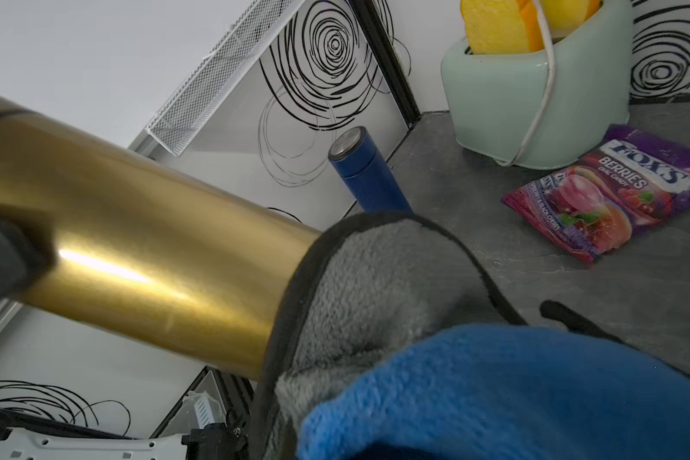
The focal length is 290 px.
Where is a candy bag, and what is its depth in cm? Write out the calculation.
Location: (639, 178)
Opposite edges: (598, 145), (644, 231)
Apparent size = sqrt((644 - 598)^2 + (231 - 145)^2) = 98 px
Actual size ≈ 11.3 cm
Distance from the camera = focal length * actual size / apparent size = 290 * 11.3 / 98 = 33.4 cm
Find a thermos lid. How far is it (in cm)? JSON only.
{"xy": [352, 136], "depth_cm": 39.9}
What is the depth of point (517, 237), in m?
0.419
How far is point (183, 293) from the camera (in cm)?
9.0
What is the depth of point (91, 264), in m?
0.087
